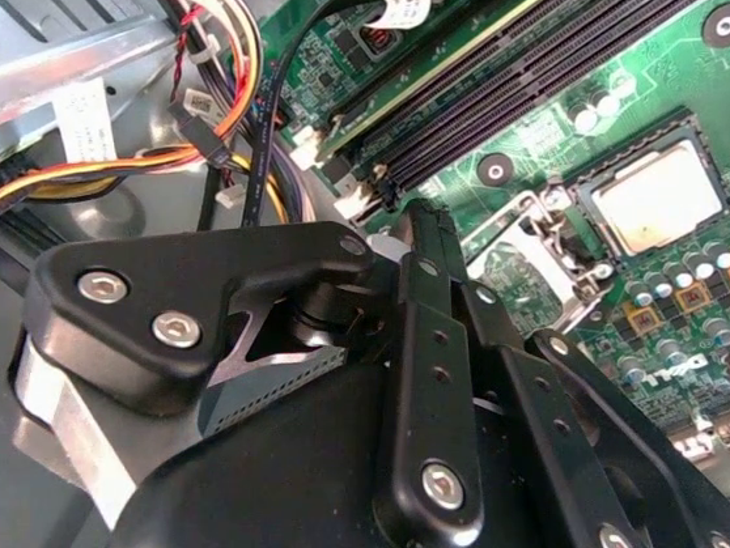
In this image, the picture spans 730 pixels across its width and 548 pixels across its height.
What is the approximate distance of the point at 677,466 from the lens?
92mm

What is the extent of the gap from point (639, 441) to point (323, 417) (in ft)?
0.205

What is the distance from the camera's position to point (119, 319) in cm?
7.1

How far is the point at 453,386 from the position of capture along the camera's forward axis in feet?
0.269

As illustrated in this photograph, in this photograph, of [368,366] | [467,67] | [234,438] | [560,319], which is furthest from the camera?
[560,319]

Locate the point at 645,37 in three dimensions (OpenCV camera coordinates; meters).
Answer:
(0.081, -0.069, 0.145)

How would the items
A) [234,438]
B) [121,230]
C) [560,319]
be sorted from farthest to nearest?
1. [121,230]
2. [560,319]
3. [234,438]

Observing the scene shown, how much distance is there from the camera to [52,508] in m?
0.163

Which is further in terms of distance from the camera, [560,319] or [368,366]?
[560,319]

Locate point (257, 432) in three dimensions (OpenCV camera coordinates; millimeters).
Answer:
(-14, 20, 68)

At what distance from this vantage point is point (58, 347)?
0.071m

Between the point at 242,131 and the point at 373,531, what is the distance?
0.134m

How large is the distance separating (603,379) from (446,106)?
9.4cm

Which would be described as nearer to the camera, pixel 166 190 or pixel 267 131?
pixel 267 131

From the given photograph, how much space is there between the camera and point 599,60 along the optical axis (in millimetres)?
144

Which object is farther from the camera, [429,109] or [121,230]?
[121,230]

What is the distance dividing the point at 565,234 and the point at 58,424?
16.1 cm

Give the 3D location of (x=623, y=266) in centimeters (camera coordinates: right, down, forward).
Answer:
(9.4, -0.3, 18.3)

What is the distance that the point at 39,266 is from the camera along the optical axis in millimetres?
73

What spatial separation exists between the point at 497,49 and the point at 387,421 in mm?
116

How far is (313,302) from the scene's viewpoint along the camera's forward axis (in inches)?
4.34

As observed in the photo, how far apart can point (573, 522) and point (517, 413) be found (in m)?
0.022

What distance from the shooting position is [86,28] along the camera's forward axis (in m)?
0.162
